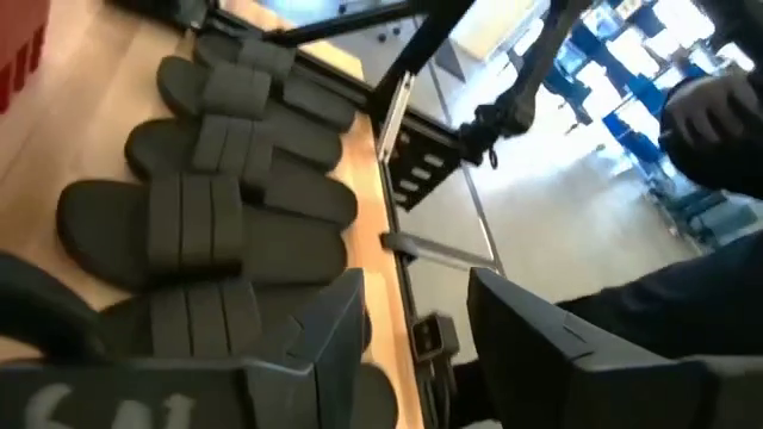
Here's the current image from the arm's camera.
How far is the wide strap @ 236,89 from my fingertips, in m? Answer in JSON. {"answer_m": 0.426}
